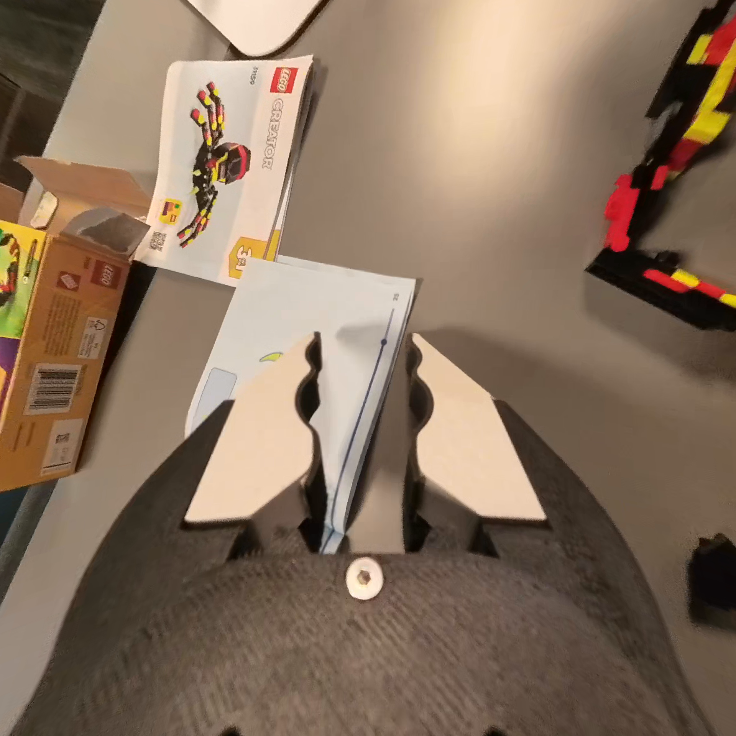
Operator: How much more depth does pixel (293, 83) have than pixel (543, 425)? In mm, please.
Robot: 40
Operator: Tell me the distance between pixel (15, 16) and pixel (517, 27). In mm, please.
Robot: 3051
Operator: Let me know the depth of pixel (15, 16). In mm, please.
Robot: 1675
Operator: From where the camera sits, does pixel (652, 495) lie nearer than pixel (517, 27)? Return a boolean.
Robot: true
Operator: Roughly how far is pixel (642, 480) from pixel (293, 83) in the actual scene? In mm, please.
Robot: 261
